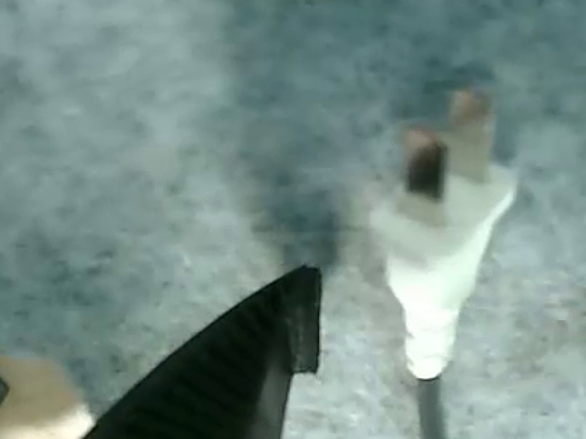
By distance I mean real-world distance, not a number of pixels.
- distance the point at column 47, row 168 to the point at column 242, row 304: 42 mm
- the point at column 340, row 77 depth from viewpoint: 99 mm
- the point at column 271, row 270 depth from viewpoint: 121 mm
